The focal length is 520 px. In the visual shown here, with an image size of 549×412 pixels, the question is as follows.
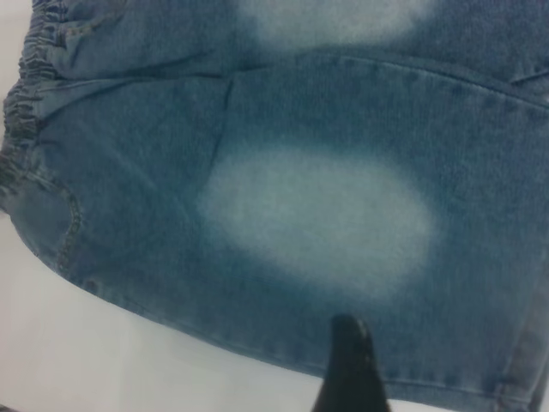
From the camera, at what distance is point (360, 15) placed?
15.06 inches

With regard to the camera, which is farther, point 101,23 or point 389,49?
point 101,23

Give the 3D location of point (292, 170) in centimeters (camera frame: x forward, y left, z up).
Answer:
(38.4, -1.6, 3.0)

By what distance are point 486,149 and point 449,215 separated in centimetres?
4.8

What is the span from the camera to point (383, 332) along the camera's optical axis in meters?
0.34

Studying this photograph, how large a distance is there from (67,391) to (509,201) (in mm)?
384

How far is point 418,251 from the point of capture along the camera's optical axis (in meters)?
0.34

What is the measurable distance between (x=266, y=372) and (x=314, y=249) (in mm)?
97

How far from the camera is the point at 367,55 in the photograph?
36.4 centimetres

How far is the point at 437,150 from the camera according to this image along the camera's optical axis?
345 millimetres

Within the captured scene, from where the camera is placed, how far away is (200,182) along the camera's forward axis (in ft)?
1.36

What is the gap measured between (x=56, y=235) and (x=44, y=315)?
7.7 cm

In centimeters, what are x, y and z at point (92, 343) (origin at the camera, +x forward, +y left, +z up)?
(45.2, 15.3, -11.5)

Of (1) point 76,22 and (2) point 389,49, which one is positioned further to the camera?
(1) point 76,22

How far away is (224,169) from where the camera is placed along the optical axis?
0.41 m

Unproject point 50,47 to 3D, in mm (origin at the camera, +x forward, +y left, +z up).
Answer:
(518, 216, 160)

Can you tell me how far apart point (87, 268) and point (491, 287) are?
0.32 meters

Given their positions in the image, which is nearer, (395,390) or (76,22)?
(395,390)

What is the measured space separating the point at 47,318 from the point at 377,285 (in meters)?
0.31

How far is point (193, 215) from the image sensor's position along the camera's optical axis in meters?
0.41

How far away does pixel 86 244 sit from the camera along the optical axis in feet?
1.46
